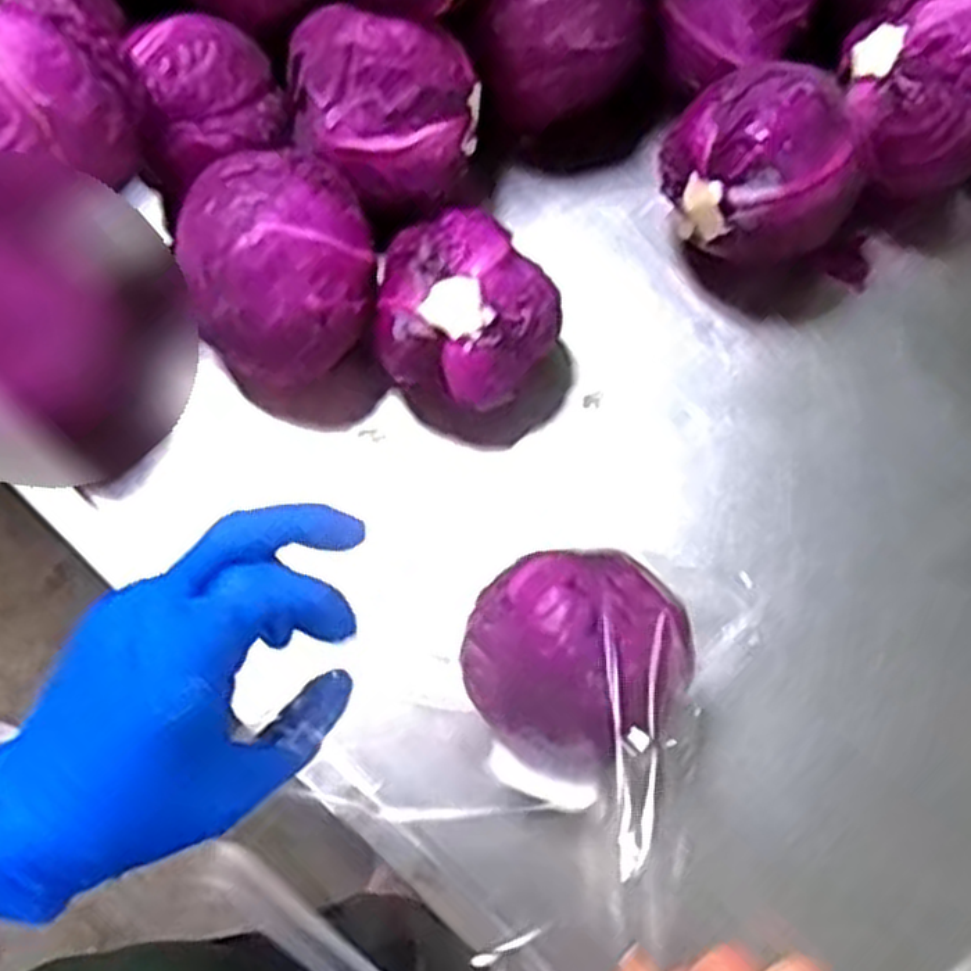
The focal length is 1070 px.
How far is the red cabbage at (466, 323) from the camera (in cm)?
61.3
